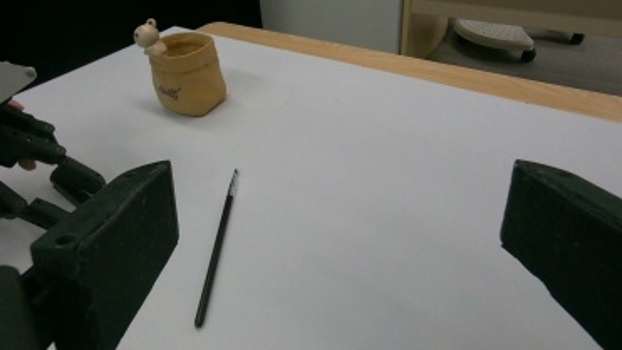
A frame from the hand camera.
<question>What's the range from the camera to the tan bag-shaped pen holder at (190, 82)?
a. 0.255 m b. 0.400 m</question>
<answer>b</answer>
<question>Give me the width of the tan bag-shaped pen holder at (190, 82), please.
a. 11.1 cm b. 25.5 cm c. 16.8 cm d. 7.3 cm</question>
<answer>d</answer>
